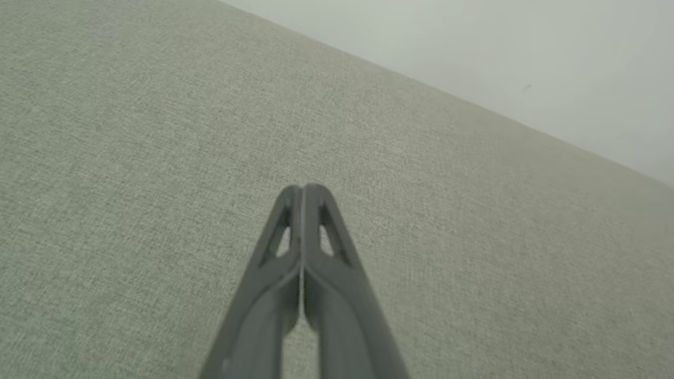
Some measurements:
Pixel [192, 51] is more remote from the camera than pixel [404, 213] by 54 millimeters.
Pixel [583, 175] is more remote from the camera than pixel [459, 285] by 184 millimeters.
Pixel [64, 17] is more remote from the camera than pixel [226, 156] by 54 millimeters.
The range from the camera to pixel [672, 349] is 276 millimeters.
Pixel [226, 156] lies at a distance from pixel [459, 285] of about 146 millimeters.
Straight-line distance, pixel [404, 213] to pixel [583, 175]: 248 millimeters.
